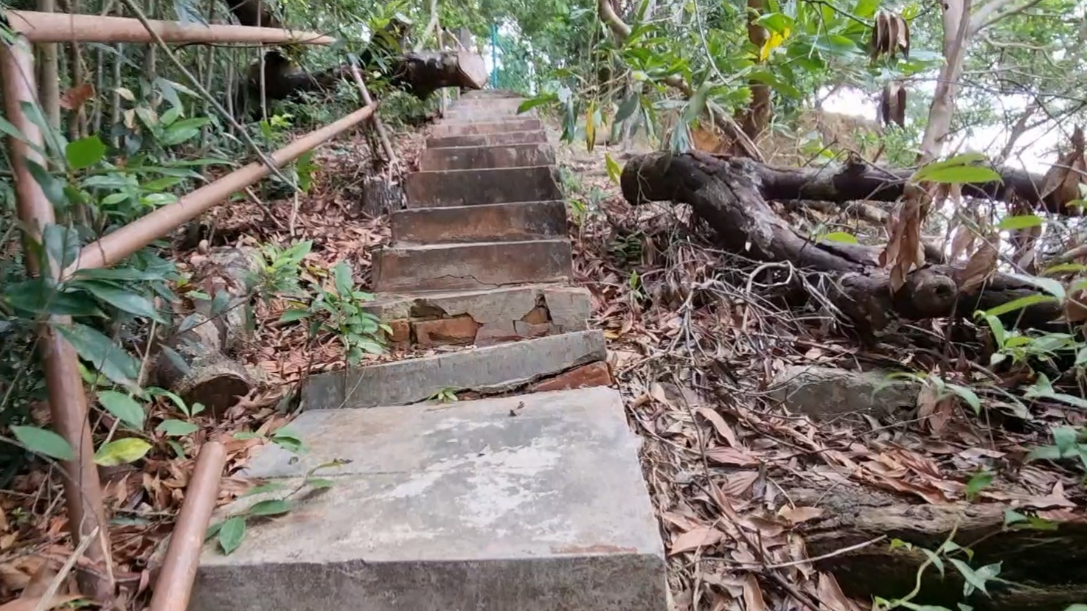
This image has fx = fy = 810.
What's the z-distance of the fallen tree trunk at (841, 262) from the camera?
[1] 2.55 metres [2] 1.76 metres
1
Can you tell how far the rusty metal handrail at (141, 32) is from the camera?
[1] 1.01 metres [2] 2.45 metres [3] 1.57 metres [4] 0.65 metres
3
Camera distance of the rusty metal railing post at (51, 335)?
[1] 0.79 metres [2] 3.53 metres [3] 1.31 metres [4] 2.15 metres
3
